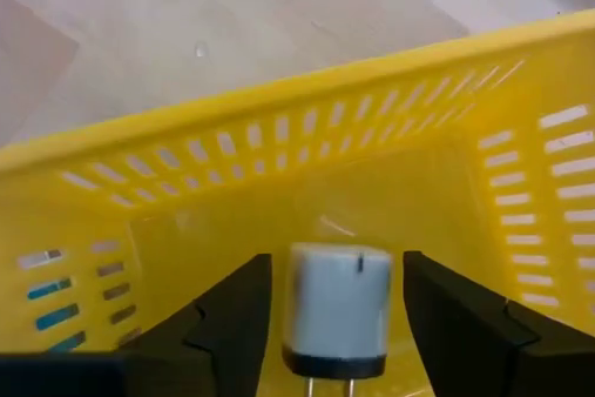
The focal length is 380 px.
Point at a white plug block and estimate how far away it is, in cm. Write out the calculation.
Position in the image: (337, 308)
Opposite edges: (332, 379), (346, 247)
Size in the image = √((346 - 332)² + (379 - 247)²) = 133 px
Actual size ≈ 3.4 cm
Depth = focal length · actual size / size in the image = 380 · 3.4 / 133 = 9.7 cm
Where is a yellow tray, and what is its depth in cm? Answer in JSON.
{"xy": [499, 165], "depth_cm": 13.3}
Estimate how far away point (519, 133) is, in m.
0.122
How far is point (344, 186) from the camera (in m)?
0.136
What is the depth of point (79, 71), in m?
0.130
